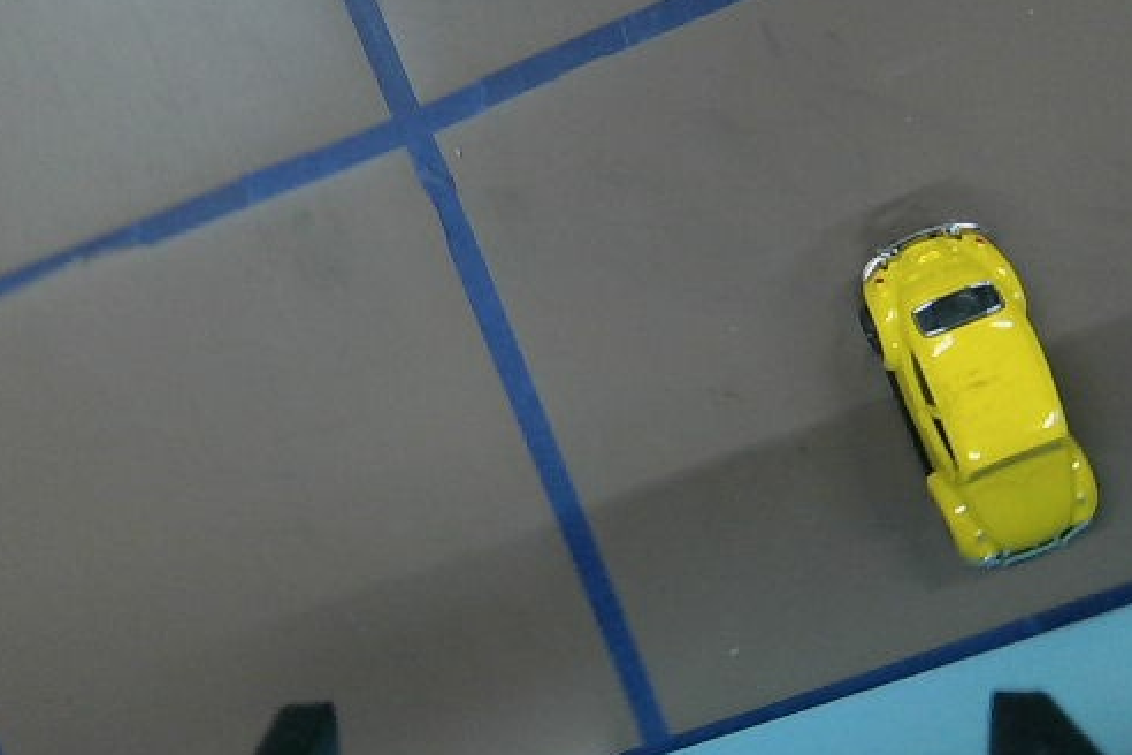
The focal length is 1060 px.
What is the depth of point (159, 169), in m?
0.369
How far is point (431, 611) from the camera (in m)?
0.384
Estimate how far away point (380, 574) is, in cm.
38.3
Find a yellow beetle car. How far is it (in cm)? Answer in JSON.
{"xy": [944, 307], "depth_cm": 33.1}
